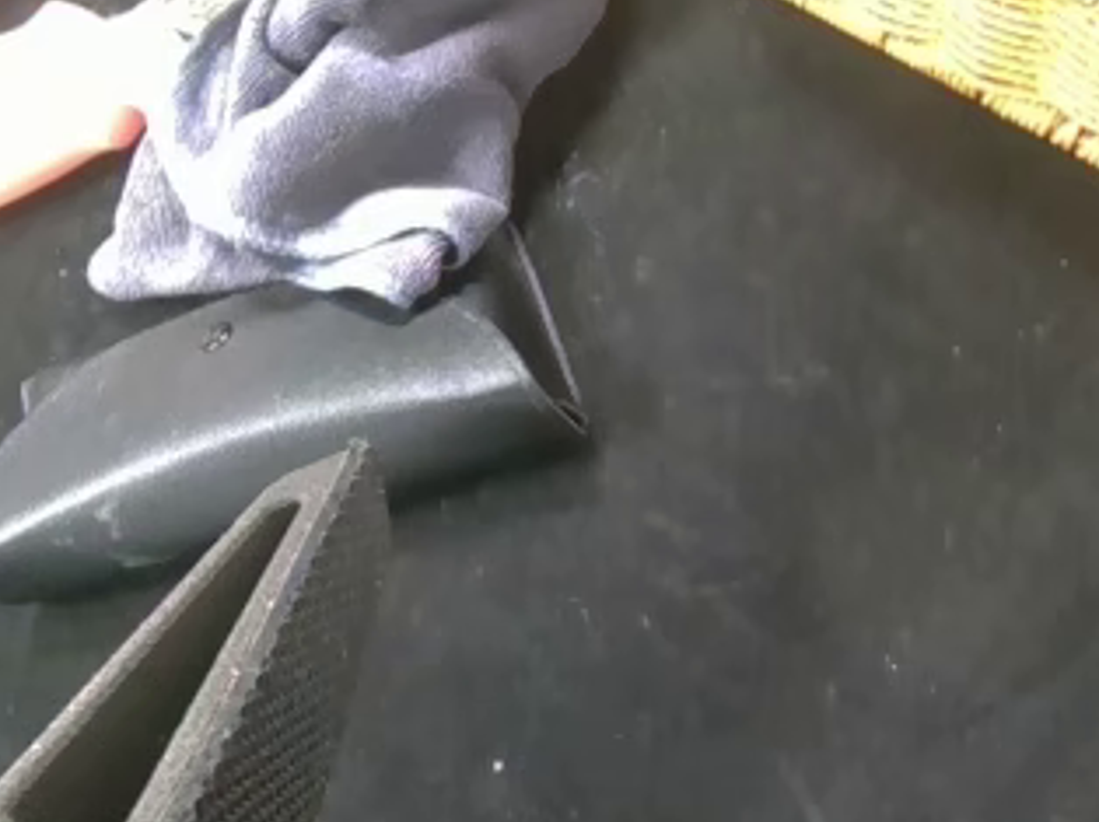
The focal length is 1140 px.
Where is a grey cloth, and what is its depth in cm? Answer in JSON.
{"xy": [320, 169], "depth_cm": 29.6}
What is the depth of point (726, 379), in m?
0.313
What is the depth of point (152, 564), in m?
0.318
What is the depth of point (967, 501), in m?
0.293
